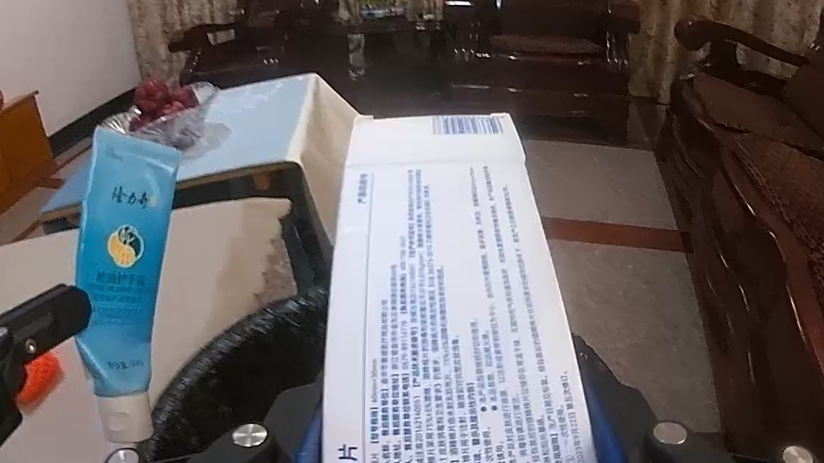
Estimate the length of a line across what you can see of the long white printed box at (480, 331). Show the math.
Real span ≈ 5.4 cm
Endpoints: (327, 337), (568, 329)
Apparent span = √((568 − 327)² + (337 − 329)²) = 241 px
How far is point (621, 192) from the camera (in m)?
1.551
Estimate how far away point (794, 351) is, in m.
0.528
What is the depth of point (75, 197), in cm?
63.1
